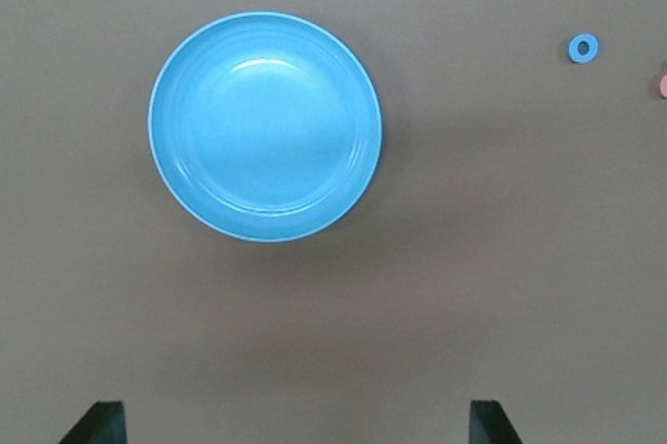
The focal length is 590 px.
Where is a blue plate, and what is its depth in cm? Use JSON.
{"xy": [264, 127], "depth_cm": 51.4}
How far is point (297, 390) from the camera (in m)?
0.589
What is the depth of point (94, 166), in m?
0.526
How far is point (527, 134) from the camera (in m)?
0.521
